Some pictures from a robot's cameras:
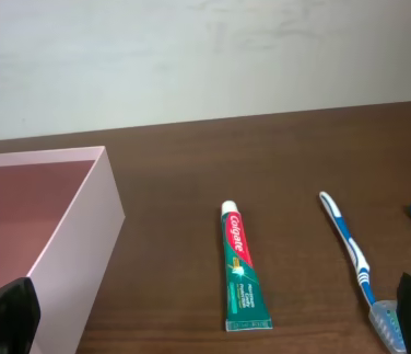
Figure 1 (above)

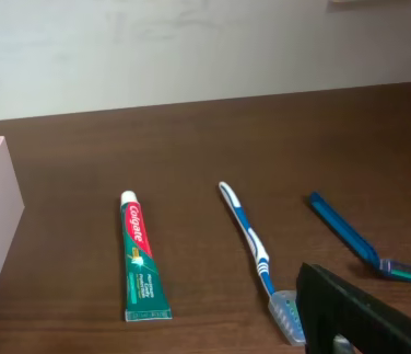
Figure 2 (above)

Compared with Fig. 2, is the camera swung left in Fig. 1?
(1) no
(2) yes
(2) yes
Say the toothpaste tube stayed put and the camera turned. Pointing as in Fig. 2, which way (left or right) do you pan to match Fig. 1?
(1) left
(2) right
(1) left
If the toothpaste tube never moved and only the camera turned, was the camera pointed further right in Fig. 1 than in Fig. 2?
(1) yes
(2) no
(2) no
